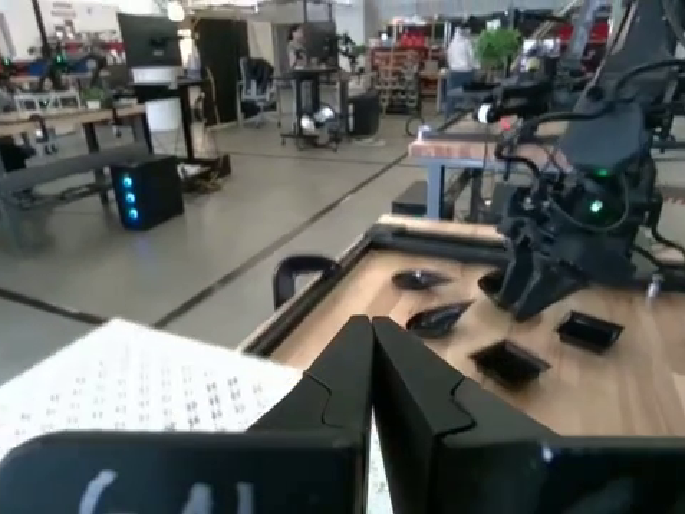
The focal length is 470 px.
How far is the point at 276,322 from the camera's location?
0.579 m

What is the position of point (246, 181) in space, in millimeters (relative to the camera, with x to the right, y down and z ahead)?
(-1012, -791, 4880)

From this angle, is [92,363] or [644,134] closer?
[92,363]

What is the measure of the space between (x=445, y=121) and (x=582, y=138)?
5.749ft

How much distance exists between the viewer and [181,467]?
0.034 m

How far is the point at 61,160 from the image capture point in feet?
10.935

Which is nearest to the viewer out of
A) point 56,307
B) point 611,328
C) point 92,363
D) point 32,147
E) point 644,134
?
point 92,363

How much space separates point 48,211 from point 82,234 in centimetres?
73.5

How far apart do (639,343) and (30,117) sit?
3.597 metres

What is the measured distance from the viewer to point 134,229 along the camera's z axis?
11.797 ft

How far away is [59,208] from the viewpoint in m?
4.054

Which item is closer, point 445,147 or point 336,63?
point 445,147

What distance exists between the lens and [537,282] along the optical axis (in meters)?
0.523

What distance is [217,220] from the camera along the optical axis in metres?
3.790

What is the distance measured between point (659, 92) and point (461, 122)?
1.743 m

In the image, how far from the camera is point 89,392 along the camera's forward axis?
0.245 meters

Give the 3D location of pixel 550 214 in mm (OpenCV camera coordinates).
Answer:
(215, -44, 482)

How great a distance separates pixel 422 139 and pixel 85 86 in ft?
9.861

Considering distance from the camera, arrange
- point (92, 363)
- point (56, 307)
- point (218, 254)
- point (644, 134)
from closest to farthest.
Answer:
point (92, 363), point (644, 134), point (56, 307), point (218, 254)

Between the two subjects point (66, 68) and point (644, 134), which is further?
point (66, 68)

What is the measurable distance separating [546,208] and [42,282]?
3.064 m

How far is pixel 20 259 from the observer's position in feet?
10.070

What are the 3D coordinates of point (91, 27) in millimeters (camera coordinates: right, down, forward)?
(-2504, -2282, 4564)
